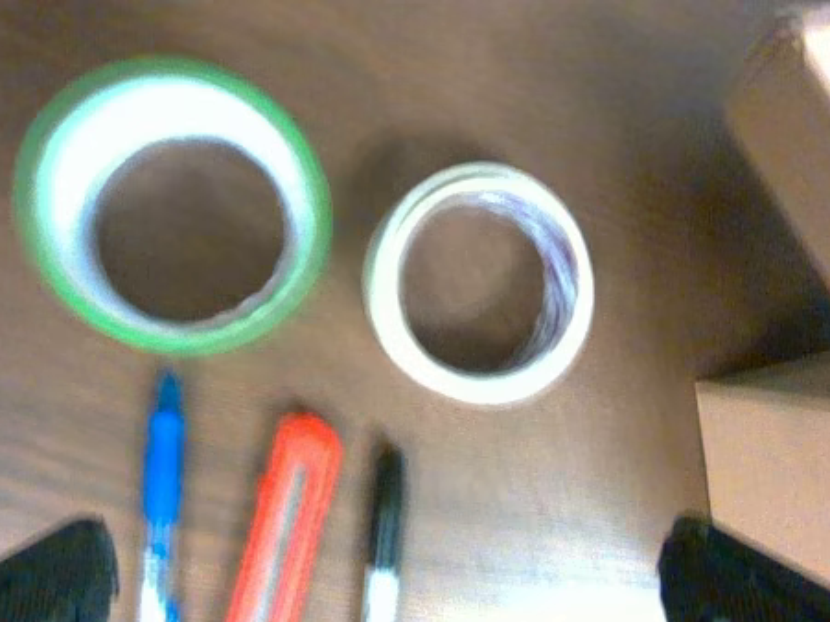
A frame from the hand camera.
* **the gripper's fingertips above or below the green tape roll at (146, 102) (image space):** below
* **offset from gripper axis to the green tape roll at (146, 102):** left 8.2 centimeters and up 5.4 centimeters
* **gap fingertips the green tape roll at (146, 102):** 17.3 centimeters
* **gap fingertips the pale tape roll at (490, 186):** 18.5 centimeters
